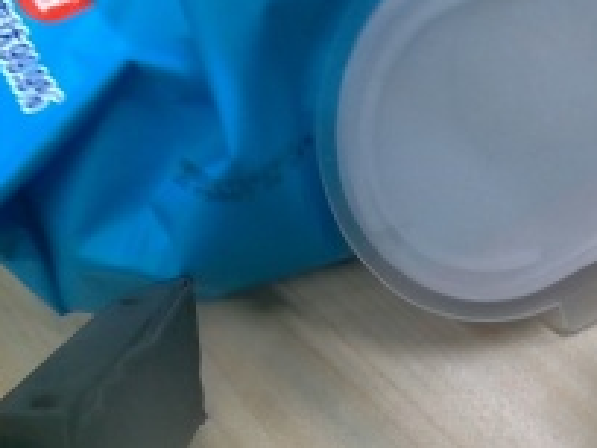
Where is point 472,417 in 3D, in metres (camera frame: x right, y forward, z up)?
(0.030, 0.105, -0.033)

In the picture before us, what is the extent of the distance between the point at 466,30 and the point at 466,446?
6.6 cm

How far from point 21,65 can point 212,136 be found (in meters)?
0.040

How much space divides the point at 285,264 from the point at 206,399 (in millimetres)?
29

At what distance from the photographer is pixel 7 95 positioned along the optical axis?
10.6 centimetres

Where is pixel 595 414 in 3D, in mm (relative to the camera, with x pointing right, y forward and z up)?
(51, 102, -33)

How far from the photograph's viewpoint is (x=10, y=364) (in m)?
0.122

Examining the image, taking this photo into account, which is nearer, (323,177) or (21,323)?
(323,177)

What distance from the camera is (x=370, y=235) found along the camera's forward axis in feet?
0.319

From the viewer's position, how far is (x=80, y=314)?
12.5 centimetres

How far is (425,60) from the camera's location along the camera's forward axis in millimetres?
92

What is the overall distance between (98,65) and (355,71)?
0.039 meters

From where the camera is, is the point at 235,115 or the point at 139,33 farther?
the point at 139,33

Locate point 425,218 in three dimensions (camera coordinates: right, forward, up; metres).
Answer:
(0.020, 0.098, 0.001)

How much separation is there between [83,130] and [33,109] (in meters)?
0.013

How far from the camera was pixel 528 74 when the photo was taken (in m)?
0.096

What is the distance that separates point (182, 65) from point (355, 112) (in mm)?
24

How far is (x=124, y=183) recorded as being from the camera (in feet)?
0.318

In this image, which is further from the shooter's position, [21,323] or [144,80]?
[21,323]

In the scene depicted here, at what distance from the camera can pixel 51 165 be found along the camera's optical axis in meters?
0.098

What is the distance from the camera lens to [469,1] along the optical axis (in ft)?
0.299
